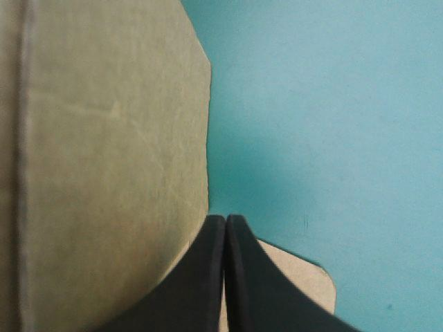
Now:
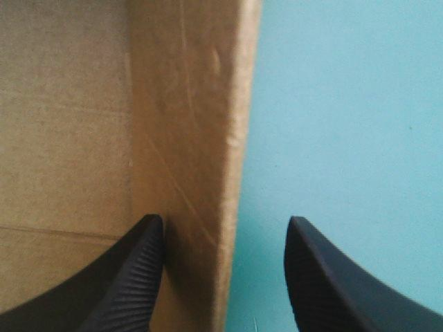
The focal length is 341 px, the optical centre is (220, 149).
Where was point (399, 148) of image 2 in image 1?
out of view
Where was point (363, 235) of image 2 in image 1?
[421, 160]
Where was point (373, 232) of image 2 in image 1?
[432, 158]
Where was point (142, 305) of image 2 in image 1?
on the gripper
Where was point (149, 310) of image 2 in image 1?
on the gripper
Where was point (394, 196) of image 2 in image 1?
out of view
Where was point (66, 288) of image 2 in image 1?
on the gripper
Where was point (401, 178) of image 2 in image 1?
out of view
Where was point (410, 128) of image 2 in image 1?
out of view
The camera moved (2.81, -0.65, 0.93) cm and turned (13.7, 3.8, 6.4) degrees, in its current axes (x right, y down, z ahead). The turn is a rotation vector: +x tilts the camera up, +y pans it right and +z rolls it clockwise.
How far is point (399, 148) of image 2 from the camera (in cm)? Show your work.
In image 1: out of view, so can't triangulate
Estimated depth: about 22.2 cm
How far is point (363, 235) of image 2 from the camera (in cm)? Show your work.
In image 1: (421, 160)
Lens distortion: small
Corrected for the turn = (421, 160) rotated by (-13.7, -3.8, -6.4) degrees = (401, 220)
Shift in x = 401 - 363 = 38 px
Pixels from centre = 401 - 220 = 181 px
Depth = (focal length * move right - pixels from centre * move ahead) / shift = (341 * 2.81 - 181 * 0.93) / 38 = (958.21 - 168.33) / 38 = 789.88 / 38 = 20.8 cm
